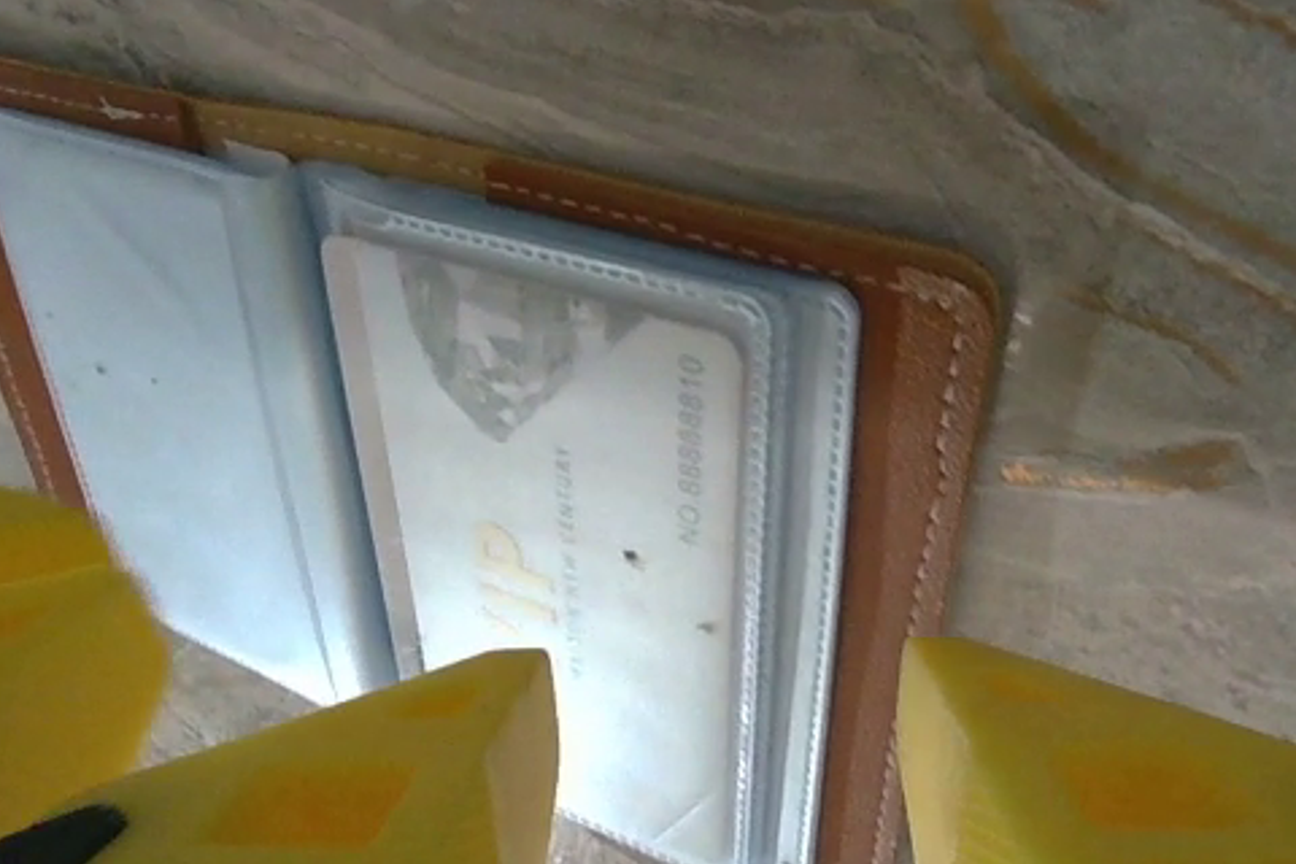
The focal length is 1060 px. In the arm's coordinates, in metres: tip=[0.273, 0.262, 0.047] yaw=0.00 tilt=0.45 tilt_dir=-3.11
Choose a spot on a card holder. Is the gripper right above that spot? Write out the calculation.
Card holder: pixel (932, 303)
Going straight down, the gripper lands at: (825, 531)
Error right in the image ≈ 0.008 m
Error up in the image ≈ 0.026 m
Image right, in the arm's axes = (cos(yaw), sin(yaw)) = (cos(0.00), sin(0.00)) = (1.000, 0.000)
Image up, in the arm's axes = (-sin(yaw), cos(yaw)) = (0.000, 1.000)
Move = error right * image right + error up * image up = 0.008 * (1.000, 0.000) + 0.026 * (0.000, 1.000) = (0.008, 0.026) m
Goal = tip + move = (0.273, 0.262) + (0.008, 0.026) = (0.281, 0.288) m
Distance to move = sqrt(0.008^2 + 0.026^2) = 0.027 m
Lined up (within 0.02 m)? 0.027 >= 0.02, so no
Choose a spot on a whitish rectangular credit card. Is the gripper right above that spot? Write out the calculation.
Whitish rectangular credit card: pixel (546, 427)
Going straight down, the gripper lands at: (825, 531)
Error right in the image ≈ -0.034 m
Error up in the image ≈ 0.005 m
Image right, in the arm's axes = (cos(yaw), sin(yaw)) = (cos(0.00), sin(0.00)) = (1.000, 0.000)
Image up, in the arm's axes = (-sin(yaw), cos(yaw)) = (0.000, 1.000)
Move = error right * image right + error up * image up = -0.034 * (1.000, 0.000) + 0.005 * (0.000, 1.000) = (-0.034, 0.005) m
Goal = tip + move = (0.273, 0.262) + (-0.034, 0.005) = (0.239, 0.267) m
Distance to move = sqrt((-0.034)^2 + 0.005^2) = 0.034 m
Lined up (within 0.02 m)? 0.034 >= 0.02, so no
